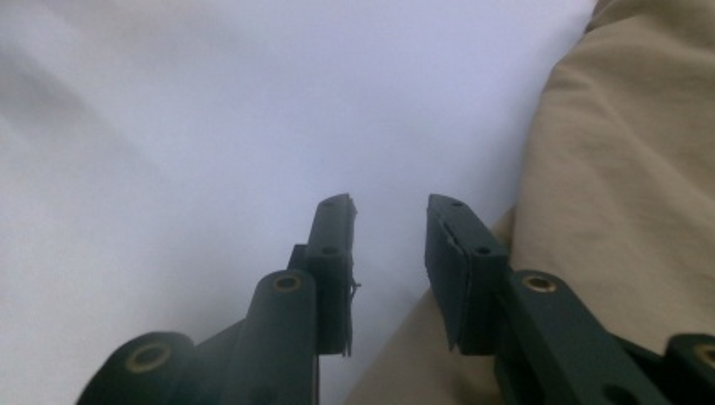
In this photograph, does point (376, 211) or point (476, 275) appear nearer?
point (476, 275)

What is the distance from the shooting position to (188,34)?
200mm

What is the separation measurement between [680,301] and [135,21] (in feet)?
0.89

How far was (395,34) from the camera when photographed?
0.21m

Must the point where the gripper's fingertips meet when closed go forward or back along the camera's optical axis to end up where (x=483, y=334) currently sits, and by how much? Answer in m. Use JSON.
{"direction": "back", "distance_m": 0.035}

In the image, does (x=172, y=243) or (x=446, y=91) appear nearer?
(x=172, y=243)

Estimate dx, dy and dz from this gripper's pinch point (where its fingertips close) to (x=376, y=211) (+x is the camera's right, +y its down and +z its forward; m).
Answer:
(0.000, -0.002, 0.042)

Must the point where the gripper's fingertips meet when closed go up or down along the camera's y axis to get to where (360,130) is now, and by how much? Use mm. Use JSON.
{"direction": "up", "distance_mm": 40}

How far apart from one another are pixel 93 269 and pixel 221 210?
0.162 feet

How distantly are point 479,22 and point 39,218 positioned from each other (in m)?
0.25

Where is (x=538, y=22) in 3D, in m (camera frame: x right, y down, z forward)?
(0.115, -0.113, 0.230)

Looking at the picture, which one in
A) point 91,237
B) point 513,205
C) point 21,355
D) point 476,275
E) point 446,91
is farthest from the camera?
point 446,91

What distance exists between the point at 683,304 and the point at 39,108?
0.26 meters

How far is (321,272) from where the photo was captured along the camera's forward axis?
74 mm

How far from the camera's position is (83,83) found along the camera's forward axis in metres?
0.18

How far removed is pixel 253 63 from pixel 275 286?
6.20 inches

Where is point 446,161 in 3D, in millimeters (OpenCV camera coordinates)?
(41, -19, 170)

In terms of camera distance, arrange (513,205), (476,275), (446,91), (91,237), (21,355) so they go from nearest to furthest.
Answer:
(476,275) → (21,355) → (91,237) → (513,205) → (446,91)

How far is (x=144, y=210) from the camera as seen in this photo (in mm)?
146

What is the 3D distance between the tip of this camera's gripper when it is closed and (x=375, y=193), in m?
0.05

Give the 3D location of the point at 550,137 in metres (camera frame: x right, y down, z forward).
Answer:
(0.087, -0.029, 0.164)

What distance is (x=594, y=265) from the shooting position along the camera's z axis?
0.12m

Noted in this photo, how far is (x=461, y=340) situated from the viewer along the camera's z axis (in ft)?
0.26

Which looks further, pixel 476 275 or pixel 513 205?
pixel 513 205

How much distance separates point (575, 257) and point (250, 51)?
0.18m

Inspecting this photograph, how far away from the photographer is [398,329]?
128mm

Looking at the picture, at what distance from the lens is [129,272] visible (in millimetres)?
133
